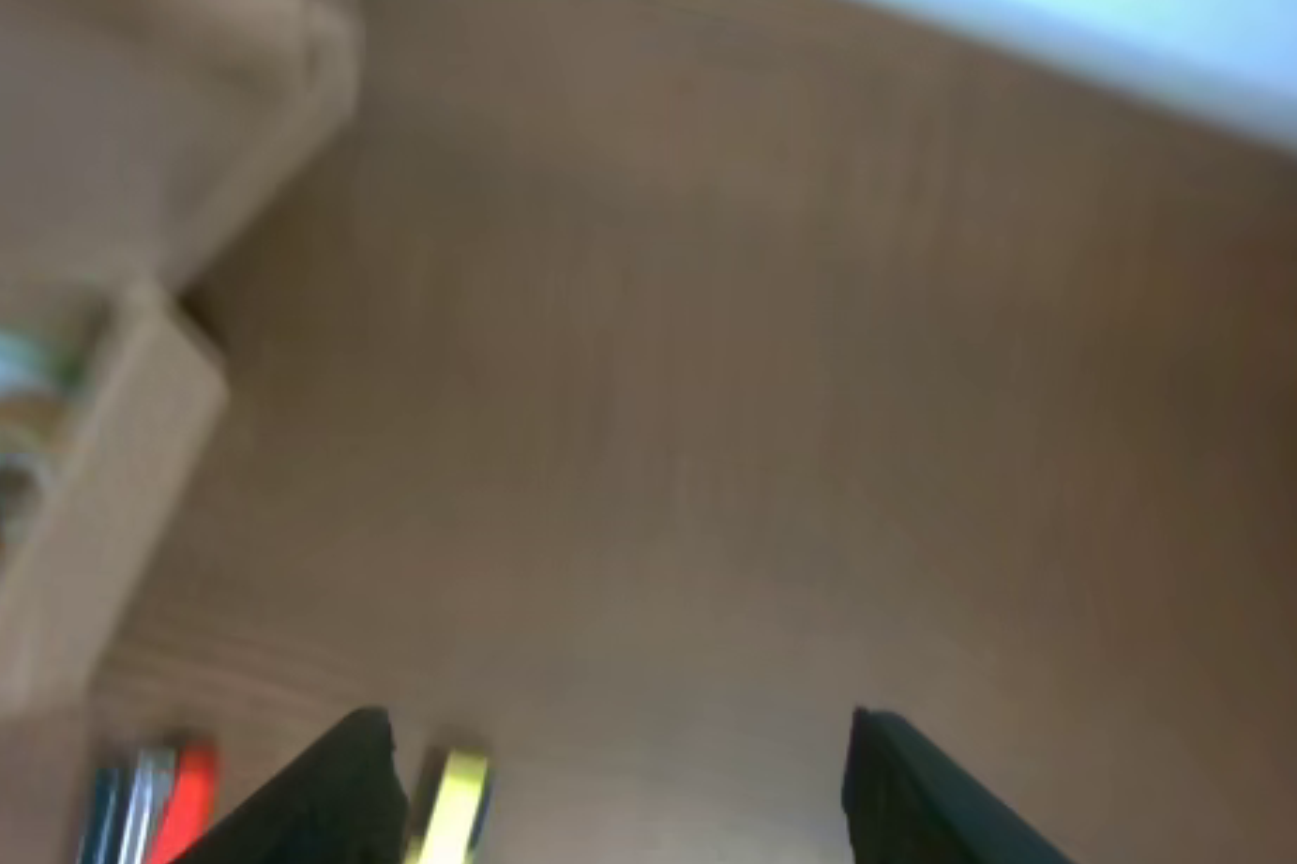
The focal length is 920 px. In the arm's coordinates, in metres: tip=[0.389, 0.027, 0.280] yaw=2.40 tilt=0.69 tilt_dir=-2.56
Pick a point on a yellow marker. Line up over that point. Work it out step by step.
Yellow marker: pixel (440, 854)
Going straight down, the gripper lands at: (493, 662)
Error right in the picture ≈ -0.018 m
Error up in the picture ≈ -0.071 m
Picture right, in the arm's axes = (cos(yaw), sin(yaw)) = (cos(2.40), sin(2.40)) = (-0.737, 0.675)
Picture up, in the arm's axes = (-sin(yaw), cos(yaw)) = (-0.675, -0.737)
Move = error right × picture right + error up × picture up = -0.018 × (-0.737, 0.675) + (-0.071) × (-0.675, -0.737) = (0.061, 0.040) m
Goal = tip + move = (0.389, 0.027) + (0.061, 0.040) = (0.450, 0.067) m
Length of the move = √(0.061² + 0.040²) = 0.073 m
Lined up before the move (within 0.02 m)? 0.073 ≥ 0.02, so no
